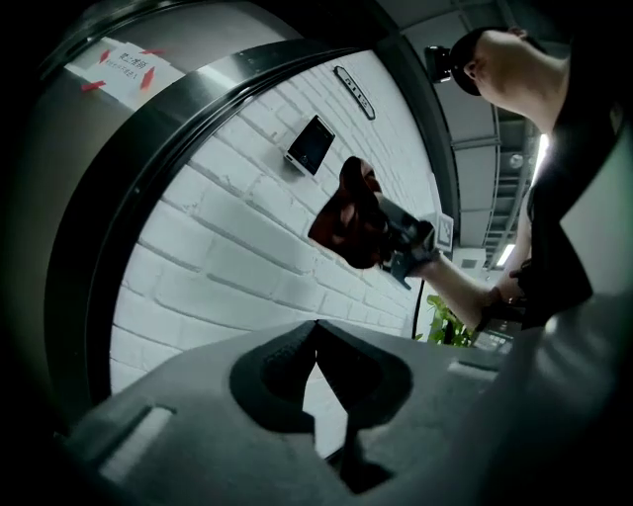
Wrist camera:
Please determine whether point <263, 268> is closer to the camera than point <324, 266>. Yes.
Distance, point <324, 266> to point <320, 199>, in inches? About 6.1 inches.
Point <283, 281> or point <316, 302>: which one is farther away from the camera? Point <316, 302>.
i need the depth for point <335, 150>
Measure in inches. About 14.0 inches.
